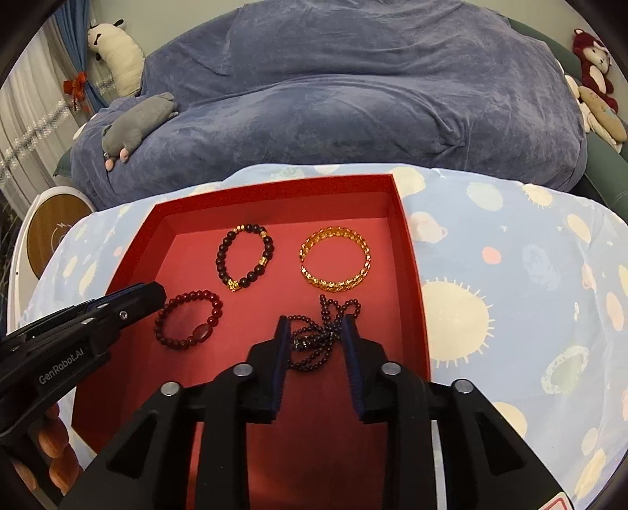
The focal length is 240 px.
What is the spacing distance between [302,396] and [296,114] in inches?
26.56

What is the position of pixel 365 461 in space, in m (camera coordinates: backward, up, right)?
(-0.105, -0.114, 0.029)

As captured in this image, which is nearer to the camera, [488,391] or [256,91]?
[488,391]

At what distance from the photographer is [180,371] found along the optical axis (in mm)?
156

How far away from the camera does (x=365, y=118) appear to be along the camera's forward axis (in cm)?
55.3

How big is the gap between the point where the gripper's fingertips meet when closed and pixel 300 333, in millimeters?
34

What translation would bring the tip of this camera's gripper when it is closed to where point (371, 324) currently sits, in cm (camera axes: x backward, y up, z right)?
(-2.9, -0.4, 3.7)

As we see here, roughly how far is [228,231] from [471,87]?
92.0 cm

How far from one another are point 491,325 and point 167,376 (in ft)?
0.818

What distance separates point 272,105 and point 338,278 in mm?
673

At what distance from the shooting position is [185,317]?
185 mm

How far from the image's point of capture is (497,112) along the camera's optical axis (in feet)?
1.528

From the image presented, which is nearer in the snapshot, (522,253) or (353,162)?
(522,253)

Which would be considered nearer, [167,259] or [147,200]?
[167,259]

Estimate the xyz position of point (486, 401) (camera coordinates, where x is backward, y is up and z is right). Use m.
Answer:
(-0.056, -0.045, 0.056)

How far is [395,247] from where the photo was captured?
0.594ft

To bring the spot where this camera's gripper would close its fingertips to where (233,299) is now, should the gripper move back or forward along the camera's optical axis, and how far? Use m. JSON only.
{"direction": "forward", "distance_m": 0.059}

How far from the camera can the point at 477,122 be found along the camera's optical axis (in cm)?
48.1

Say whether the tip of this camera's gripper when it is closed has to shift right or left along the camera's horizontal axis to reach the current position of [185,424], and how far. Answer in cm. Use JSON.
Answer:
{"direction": "left", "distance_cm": 4.4}

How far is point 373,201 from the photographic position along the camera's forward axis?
0.652ft

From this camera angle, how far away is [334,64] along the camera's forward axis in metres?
0.713

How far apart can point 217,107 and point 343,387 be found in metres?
1.043

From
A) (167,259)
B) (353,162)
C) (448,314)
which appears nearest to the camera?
(448,314)

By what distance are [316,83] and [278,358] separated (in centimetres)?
87.5

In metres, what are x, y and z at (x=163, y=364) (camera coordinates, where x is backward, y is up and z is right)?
(-0.160, -0.083, -0.126)

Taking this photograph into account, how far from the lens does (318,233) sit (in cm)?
20.5

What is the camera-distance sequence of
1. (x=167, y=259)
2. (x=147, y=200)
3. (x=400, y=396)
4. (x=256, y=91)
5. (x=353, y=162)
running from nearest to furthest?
(x=400, y=396)
(x=167, y=259)
(x=147, y=200)
(x=353, y=162)
(x=256, y=91)
